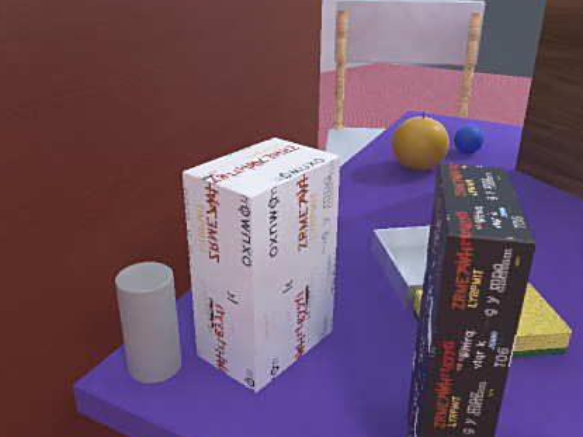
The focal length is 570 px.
What's the distance from my viewpoint to pixel (x=469, y=422)? Answer in metres. No need to be exact.
0.29 meters
Say whether the ball located at (x=468, y=139) is located less than 2 meters from the camera that shot this. Return a boolean.
true
depth of the cylinder located at (x=149, y=321)
Answer in metres. No need to be exact.
0.40 meters
The box located at (x=261, y=256) — depth? Answer in metres. No need to be exact.
0.37 meters
